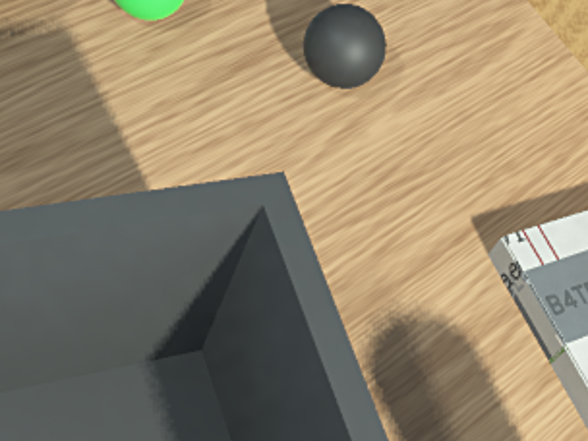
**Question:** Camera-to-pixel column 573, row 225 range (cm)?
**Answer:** The range from the camera to pixel column 573, row 225 is 53.6 centimetres.

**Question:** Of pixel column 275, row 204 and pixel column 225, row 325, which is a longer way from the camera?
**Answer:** From the camera's viewpoint, the farther of pixel column 275, row 204 and pixel column 225, row 325 is pixel column 225, row 325.

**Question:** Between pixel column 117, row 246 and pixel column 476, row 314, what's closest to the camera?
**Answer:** Weighing pixel column 117, row 246 against pixel column 476, row 314 for camera distance, the nearer is pixel column 117, row 246.

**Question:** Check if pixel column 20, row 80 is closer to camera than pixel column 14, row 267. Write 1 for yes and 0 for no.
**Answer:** 0

